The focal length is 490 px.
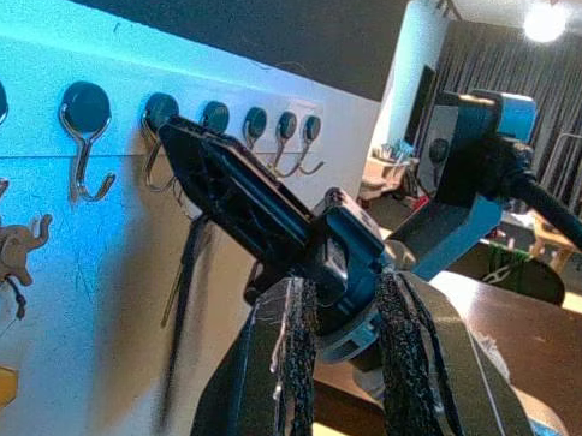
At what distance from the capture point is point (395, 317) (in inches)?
3.62

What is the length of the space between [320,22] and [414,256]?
7.57 inches

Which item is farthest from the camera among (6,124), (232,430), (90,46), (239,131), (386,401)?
(239,131)

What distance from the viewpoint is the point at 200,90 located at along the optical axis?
23.3 cm

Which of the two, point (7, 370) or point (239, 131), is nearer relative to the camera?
point (7, 370)

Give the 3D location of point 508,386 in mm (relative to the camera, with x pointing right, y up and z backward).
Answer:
(33, -26, -73)

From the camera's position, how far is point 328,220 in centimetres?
20.1

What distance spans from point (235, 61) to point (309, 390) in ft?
0.677

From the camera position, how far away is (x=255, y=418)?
0.068 metres

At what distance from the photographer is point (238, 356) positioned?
0.261 ft

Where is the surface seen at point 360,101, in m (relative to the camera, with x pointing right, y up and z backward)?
(0.061, 0.105, -0.439)

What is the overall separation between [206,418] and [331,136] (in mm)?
348

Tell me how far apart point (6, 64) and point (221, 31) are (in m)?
0.116

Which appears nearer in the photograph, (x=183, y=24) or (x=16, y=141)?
(x=16, y=141)

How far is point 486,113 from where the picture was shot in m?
0.185

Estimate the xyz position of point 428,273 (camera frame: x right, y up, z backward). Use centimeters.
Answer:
(5.7, -2.3, -20.4)

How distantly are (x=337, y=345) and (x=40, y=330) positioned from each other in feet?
0.394

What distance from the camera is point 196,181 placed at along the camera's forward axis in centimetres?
20.2

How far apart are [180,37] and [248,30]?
0.056m

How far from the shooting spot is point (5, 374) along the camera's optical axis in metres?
0.159

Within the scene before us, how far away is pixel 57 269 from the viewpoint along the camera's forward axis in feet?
0.614

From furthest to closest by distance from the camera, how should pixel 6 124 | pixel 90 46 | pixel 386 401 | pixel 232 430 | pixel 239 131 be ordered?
1. pixel 239 131
2. pixel 90 46
3. pixel 6 124
4. pixel 386 401
5. pixel 232 430

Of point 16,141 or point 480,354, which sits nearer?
point 480,354
